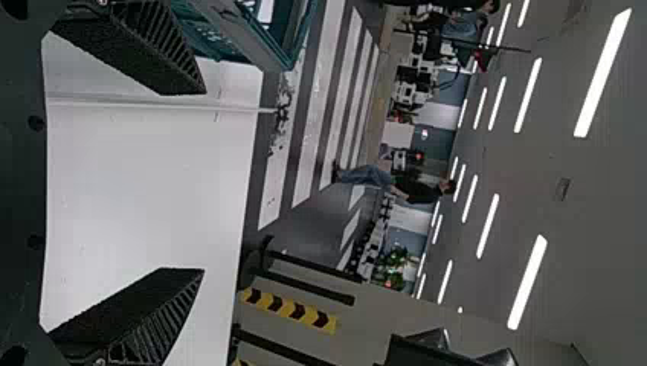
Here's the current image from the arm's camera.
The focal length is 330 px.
* **the point at (342, 224) distance to camera:** 22.5 feet.
* **camera range to the point at (588, 302):** 8.8 feet.
* **depth at the point at (139, 249):** 1.4 feet.
* **closer one (the point at (273, 148), the point at (280, 270)):** The point at (273, 148).
* **sensor-to-point at (560, 163) distance:** 12.5 feet.
* **depth to the point at (119, 284):** 1.4 feet.
* **Euclidean the point at (280, 270)–the point at (139, 249):** 9.6 feet.
